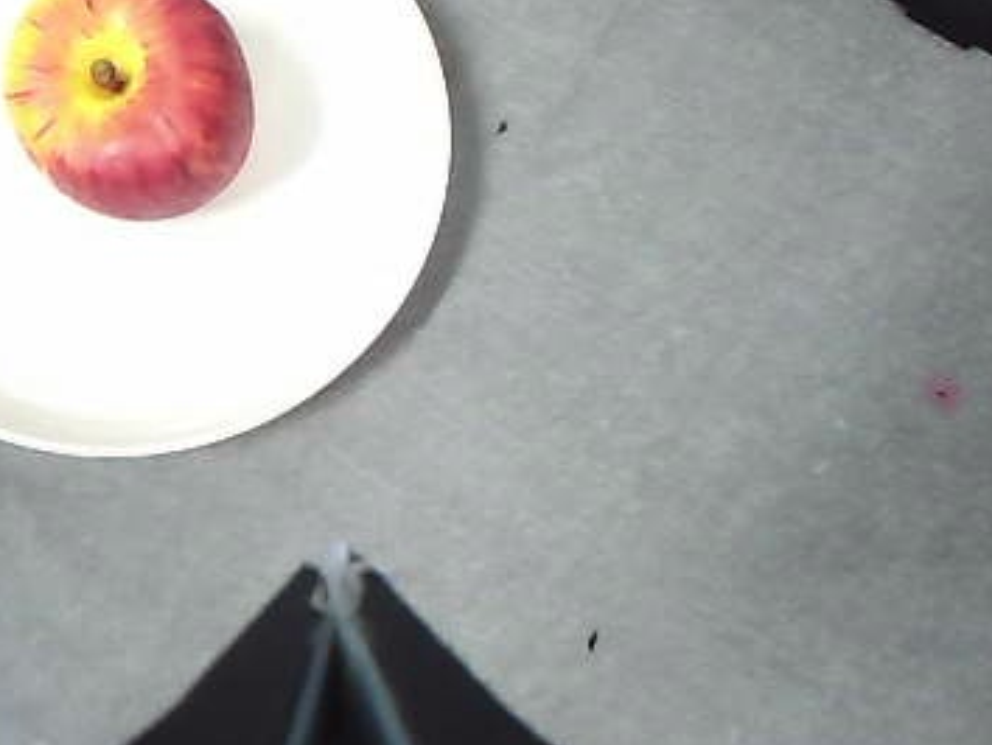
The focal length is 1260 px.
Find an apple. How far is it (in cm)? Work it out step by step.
Position in the image: (124, 71)
Edges: (4, 92), (250, 92)
Apparent span = 250 - 4 = 246 px
True span ~ 6.9 cm
Depth = focal length * true span / apparent span = 1260 * 6.9 / 246 = 35.3 cm
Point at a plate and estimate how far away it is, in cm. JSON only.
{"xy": [77, 331], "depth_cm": 39.1}
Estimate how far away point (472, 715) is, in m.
0.10
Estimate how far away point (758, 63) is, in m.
0.42
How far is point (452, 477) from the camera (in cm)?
38.9
